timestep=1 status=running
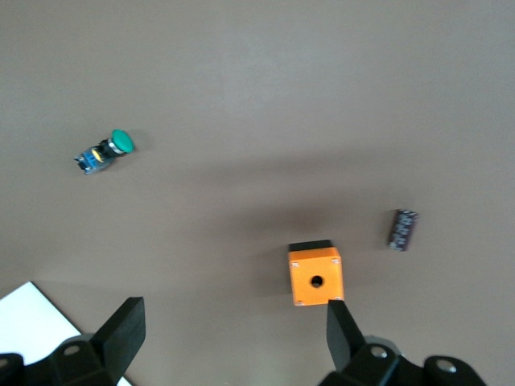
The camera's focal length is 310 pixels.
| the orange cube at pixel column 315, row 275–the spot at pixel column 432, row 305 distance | 0.243 m |
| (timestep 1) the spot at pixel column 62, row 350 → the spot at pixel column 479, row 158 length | 0.553 m |
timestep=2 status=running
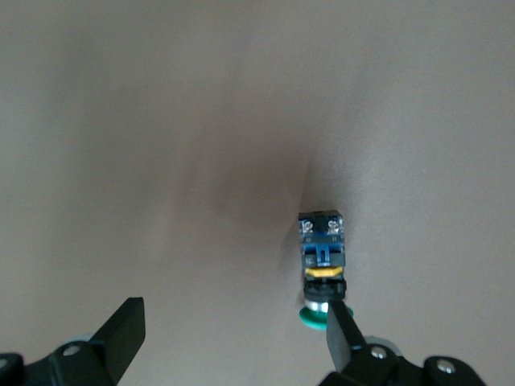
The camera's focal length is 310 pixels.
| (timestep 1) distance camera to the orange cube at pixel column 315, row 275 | 0.463 m |
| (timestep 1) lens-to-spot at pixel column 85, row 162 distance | 0.458 m |
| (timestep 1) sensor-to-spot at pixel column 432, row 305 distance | 0.538 m |
